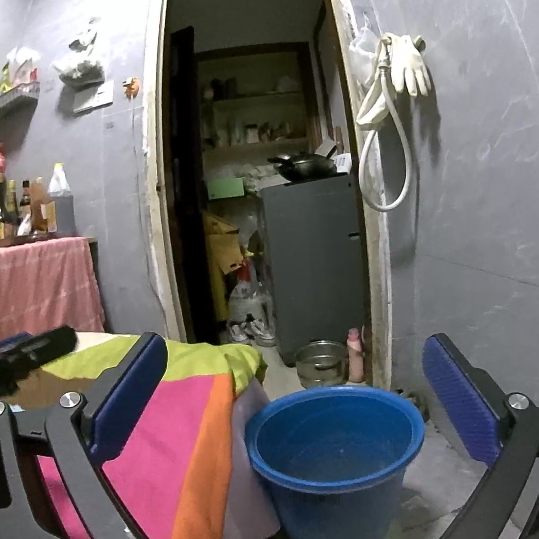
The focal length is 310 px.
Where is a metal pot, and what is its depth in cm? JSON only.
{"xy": [322, 362], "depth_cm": 119.3}
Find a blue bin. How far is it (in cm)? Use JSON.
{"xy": [331, 452], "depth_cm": 50.7}
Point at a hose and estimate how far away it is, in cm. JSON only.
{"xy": [383, 73], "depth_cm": 76.2}
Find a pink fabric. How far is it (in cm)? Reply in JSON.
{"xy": [59, 271], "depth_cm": 64.7}
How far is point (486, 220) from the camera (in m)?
0.579
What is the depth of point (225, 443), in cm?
29.3
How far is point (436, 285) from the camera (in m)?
0.836
